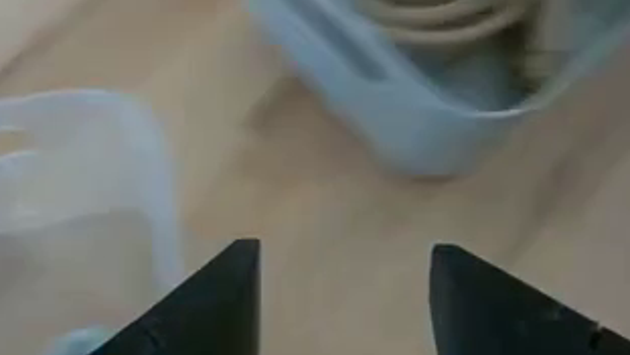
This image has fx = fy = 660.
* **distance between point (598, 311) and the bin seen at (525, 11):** 127 millimetres.
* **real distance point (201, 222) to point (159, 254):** 22 millimetres.
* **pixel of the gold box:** Not in this picture.
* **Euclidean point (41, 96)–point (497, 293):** 249 millimetres.
